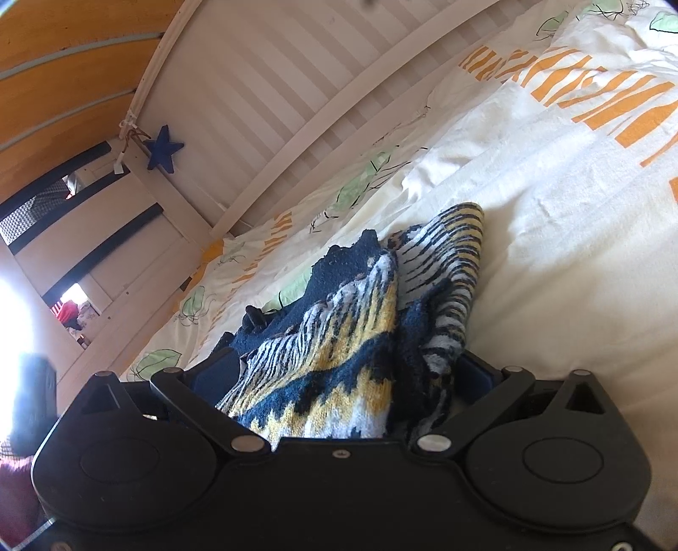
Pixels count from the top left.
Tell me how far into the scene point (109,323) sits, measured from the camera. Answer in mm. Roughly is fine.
959 millimetres

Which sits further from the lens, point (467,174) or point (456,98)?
Point (456,98)

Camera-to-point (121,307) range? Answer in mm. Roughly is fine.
1024 millimetres

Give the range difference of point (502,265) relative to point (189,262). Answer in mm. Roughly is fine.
-1180 millimetres

